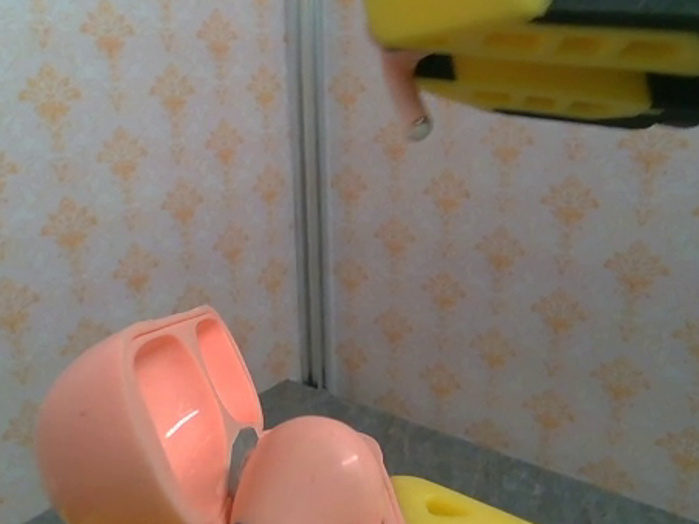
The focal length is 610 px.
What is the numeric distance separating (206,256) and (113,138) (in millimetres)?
185

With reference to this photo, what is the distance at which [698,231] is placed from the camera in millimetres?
597

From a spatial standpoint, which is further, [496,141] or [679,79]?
[496,141]

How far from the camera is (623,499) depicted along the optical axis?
622 millimetres

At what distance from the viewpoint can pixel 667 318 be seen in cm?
62.8

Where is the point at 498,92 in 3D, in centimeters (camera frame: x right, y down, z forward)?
(3.5, -4.1, 15.1)

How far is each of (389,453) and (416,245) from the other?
0.257 m

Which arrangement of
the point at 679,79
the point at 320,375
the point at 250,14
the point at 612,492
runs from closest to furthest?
the point at 679,79 < the point at 612,492 < the point at 250,14 < the point at 320,375

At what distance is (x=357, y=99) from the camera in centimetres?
78.3

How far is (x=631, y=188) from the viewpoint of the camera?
622 millimetres

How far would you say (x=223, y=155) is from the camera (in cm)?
73.2

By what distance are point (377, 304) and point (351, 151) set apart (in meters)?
0.209

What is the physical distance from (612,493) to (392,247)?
1.224 feet

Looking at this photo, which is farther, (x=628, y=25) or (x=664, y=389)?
(x=664, y=389)

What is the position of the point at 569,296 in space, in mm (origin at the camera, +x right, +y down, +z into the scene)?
(238, 39, 682)

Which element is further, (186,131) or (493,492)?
(186,131)

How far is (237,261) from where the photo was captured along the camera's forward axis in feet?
2.545

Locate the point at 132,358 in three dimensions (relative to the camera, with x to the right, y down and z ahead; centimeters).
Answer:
(-2.2, 1.0, 5.9)

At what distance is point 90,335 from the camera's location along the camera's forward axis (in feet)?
2.018

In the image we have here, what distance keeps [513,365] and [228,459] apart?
2.323ft

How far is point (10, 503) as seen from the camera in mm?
561

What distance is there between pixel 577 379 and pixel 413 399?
22.6 centimetres

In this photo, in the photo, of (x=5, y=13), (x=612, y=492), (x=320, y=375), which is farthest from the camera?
(x=320, y=375)
